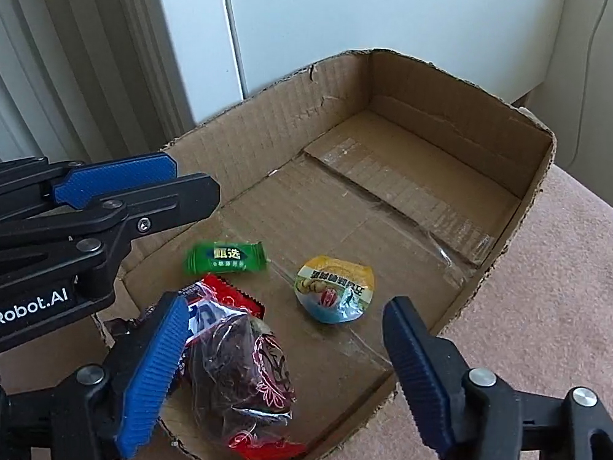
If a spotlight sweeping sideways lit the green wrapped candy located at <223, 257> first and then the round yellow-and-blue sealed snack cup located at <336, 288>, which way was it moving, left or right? right
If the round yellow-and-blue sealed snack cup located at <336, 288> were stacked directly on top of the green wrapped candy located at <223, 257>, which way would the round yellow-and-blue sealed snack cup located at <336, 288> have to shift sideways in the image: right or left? left
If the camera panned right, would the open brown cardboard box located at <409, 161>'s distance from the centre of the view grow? no
